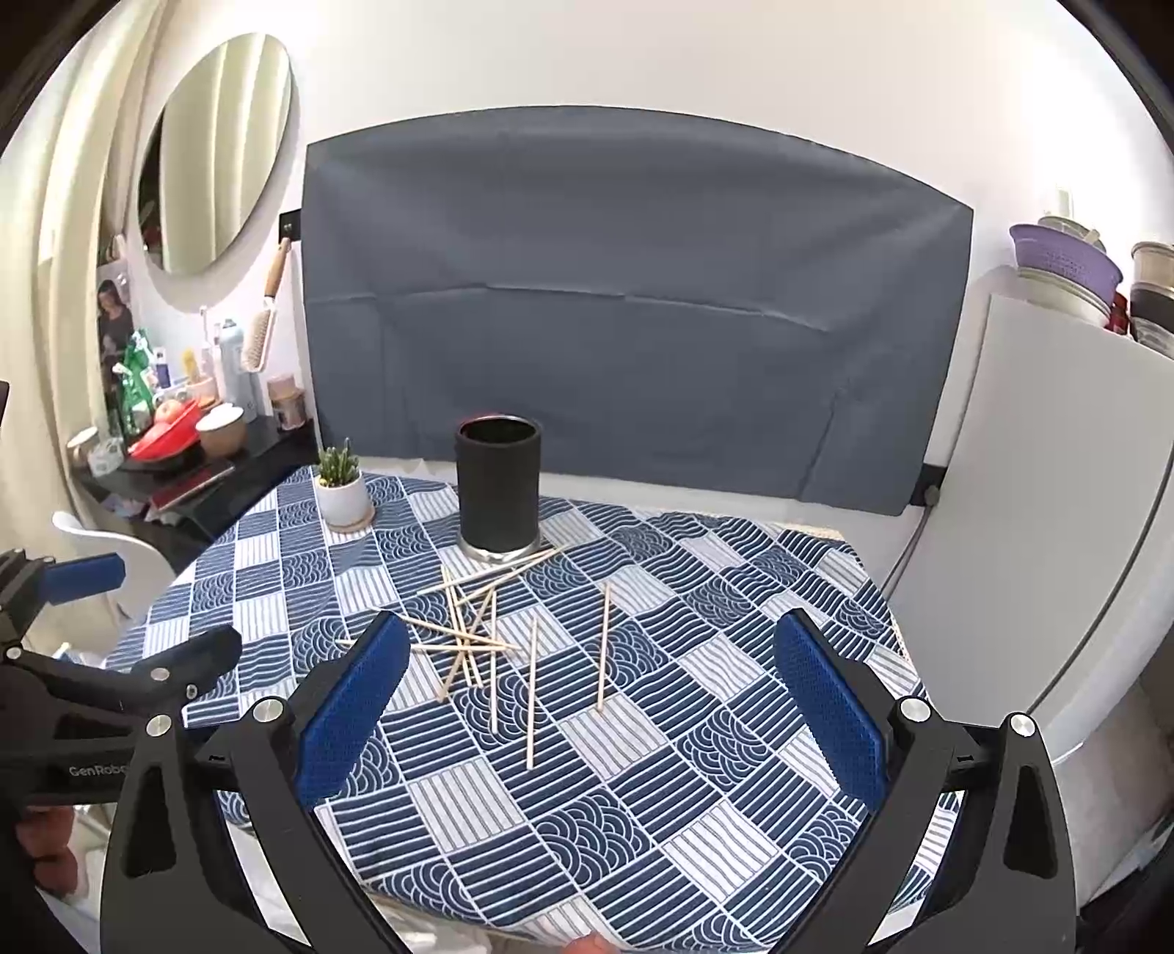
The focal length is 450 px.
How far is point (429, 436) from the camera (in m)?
0.768
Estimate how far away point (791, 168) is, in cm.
49.1
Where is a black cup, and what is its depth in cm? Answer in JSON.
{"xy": [499, 448], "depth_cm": 50.3}
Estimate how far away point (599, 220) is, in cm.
57.0
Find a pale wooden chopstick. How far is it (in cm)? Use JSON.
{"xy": [556, 551], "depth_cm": 60.0}
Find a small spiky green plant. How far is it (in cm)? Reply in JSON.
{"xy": [336, 465], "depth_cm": 56.5}
